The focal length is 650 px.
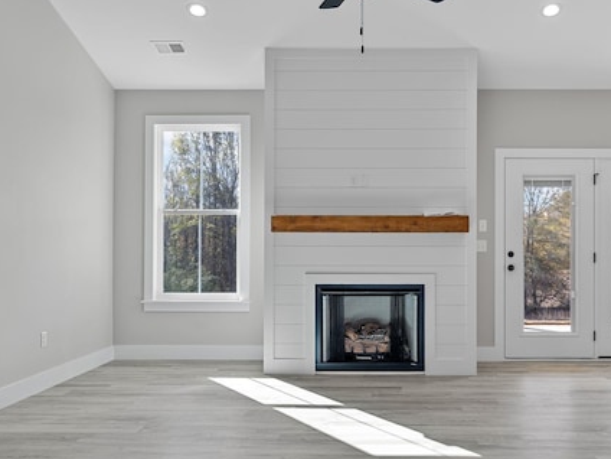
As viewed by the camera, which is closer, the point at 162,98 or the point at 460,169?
the point at 460,169

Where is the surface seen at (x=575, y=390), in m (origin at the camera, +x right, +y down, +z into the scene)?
(2.07, 1.23, 4.81)

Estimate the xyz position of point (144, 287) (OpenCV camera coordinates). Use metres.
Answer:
(-1.56, 0.57, 6.53)

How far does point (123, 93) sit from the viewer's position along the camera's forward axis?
6628 mm

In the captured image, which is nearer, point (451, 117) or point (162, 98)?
point (451, 117)

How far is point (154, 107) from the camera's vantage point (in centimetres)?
660

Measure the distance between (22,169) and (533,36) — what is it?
13.7 feet

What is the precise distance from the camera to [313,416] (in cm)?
422

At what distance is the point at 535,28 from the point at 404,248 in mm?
2152

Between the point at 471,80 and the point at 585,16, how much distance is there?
1032 mm

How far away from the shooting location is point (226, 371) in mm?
5764

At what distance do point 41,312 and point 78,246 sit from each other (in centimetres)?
80

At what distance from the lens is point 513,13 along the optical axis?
5161mm

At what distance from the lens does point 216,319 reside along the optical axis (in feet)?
21.2

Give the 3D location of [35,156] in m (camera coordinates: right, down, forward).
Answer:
(-2.01, -0.54, 5.09)

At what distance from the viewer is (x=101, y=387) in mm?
5243

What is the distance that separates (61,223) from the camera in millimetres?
5497

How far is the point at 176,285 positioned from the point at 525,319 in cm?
345

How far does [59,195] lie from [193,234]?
1.46 m

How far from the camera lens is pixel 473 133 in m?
5.54
